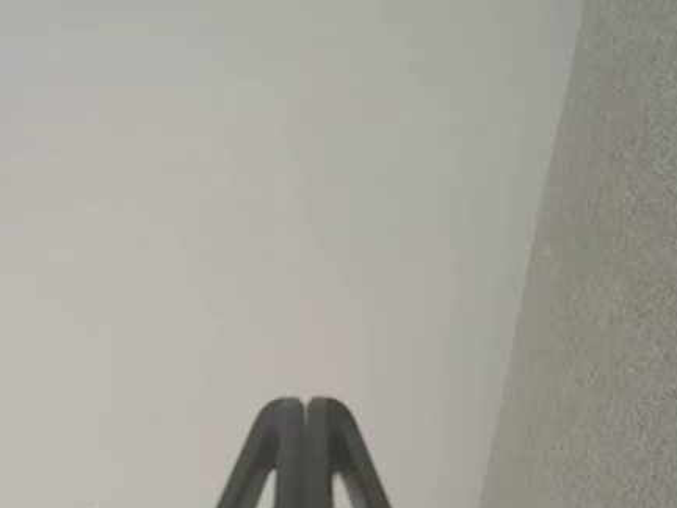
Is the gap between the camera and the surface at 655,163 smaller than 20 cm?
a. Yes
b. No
b.
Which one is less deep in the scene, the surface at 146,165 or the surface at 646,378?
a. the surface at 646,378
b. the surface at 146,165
a.
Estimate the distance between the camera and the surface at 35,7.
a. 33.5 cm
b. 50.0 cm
b.
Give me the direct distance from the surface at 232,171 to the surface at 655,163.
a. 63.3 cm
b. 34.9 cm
b.
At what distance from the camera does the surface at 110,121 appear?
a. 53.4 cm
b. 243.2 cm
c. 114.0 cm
a.
